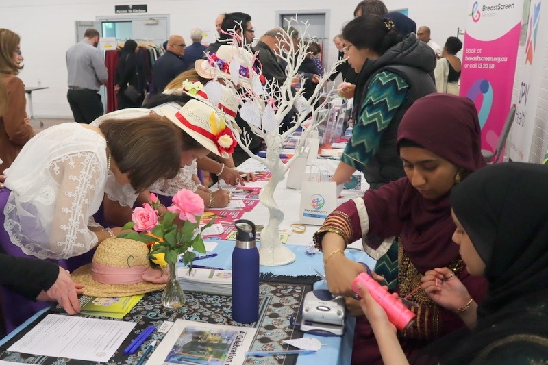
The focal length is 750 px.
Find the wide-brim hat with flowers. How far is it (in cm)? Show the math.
Position in the image: (120, 270)
Endpoints: (71, 272), (162, 270)
Size in the image = sqrt((162 - 71)^2 + (272 - 270)^2) = 91 px
Physical size ≈ 24.3 cm
Depth = focal length * physical size / size in the image = 750 * 24.3 / 91 = 200.3 cm
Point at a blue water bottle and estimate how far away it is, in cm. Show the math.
Position in the image: (244, 274)
Endpoints: (244, 219), (246, 322)
Size in the image = sqrt((246 - 244)^2 + (322 - 219)^2) = 103 px
Physical size ≈ 25.3 cm
Depth = focal length * physical size / size in the image = 750 * 25.3 / 103 = 184.2 cm
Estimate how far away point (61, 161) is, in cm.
204.3
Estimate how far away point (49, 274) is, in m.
1.913
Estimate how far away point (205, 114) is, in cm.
261.4
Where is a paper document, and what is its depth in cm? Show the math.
Position in the image: (75, 337)
Endpoints: (7, 350), (131, 331)
Size in the image = sqrt((131 - 7)^2 + (350 - 331)^2) = 125 px
Physical size ≈ 29.5 cm
Depth = focal length * physical size / size in the image = 750 * 29.5 / 125 = 177.0 cm
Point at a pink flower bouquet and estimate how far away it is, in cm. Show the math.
Position in the image: (170, 227)
Endpoints: (118, 235), (212, 223)
Size in the image = sqrt((212 - 118)^2 + (235 - 223)^2) = 95 px
Physical size ≈ 23.7 cm
Depth = focal length * physical size / size in the image = 750 * 23.7 / 95 = 187.1 cm
